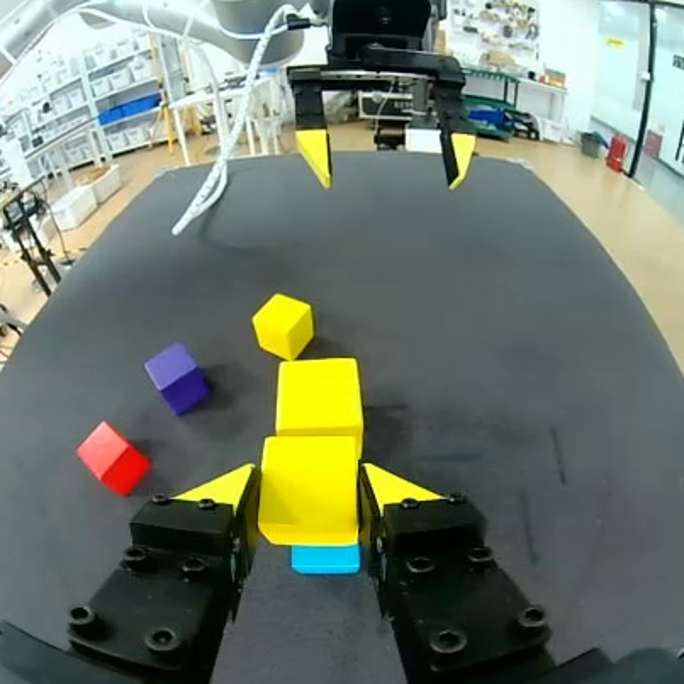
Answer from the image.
Prompt: If the picture were reflected across its vertical centre line, is the centred yellow cube at <285, 318> then to the right or left of the red cube at <116, 462>?
Response: Left.

Prompt: After the centred yellow cube at <285, 318> and the blue cube at <172, 369> trade places, the centred yellow cube at <285, 318> ends up on which side of where it started in the image, left or right?
Response: Left.

